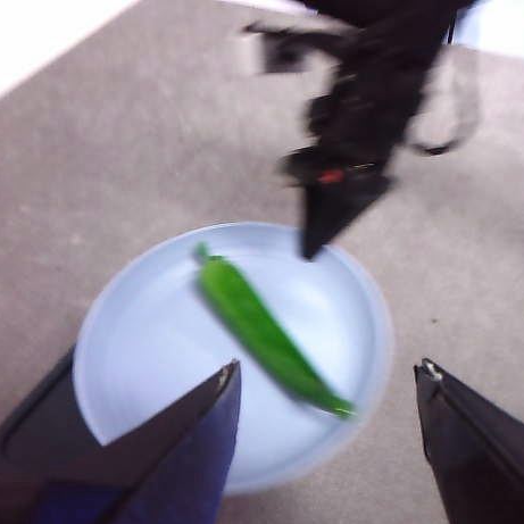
Along where the gripper points, the separation between its tips and the plate at (151, 341) is 21cm.
The horizontal offset in the image from the tool tip to the plate at (151, 341) is 12cm left.
